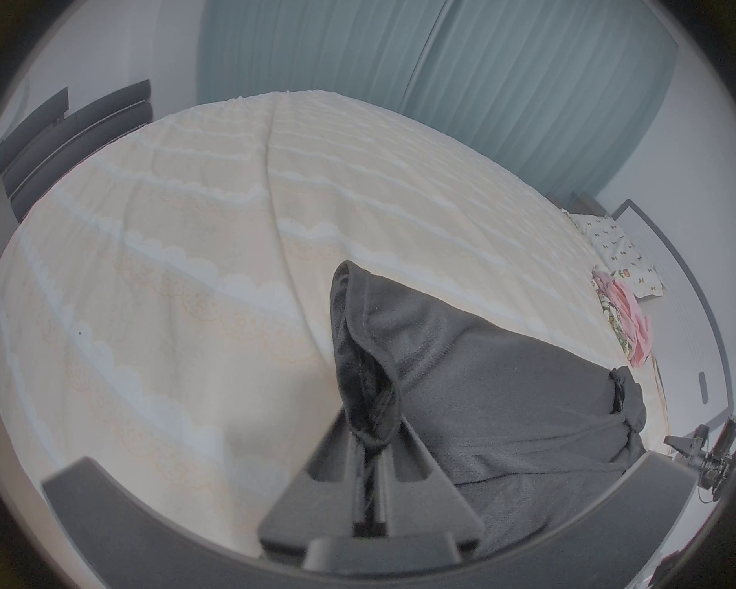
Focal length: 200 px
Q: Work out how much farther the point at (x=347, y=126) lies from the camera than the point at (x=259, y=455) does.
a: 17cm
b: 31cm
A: b: 31cm
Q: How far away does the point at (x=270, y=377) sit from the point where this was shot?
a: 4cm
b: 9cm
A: b: 9cm
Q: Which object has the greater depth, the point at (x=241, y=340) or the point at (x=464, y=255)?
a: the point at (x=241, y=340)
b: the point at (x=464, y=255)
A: b: the point at (x=464, y=255)
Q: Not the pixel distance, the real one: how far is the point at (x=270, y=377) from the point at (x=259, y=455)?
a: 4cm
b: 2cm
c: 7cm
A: a: 4cm
